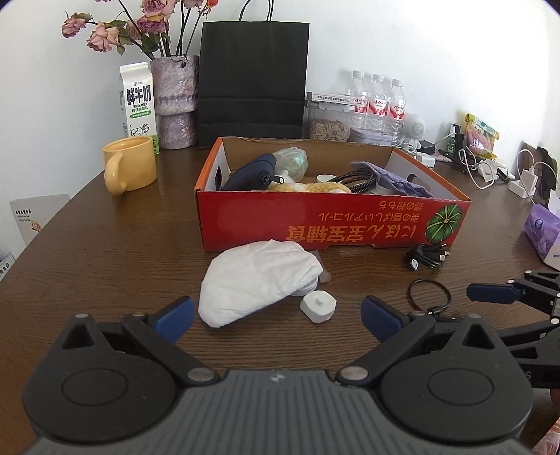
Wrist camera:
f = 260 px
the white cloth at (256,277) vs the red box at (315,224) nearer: white cloth
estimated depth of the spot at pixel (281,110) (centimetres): 57.8
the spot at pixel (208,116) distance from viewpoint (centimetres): 57.3
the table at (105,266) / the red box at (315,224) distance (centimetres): 23.3
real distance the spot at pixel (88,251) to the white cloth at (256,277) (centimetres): 21.8
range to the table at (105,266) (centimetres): 24.1
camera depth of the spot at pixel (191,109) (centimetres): 56.1
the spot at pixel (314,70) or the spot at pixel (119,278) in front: spot at pixel (119,278)
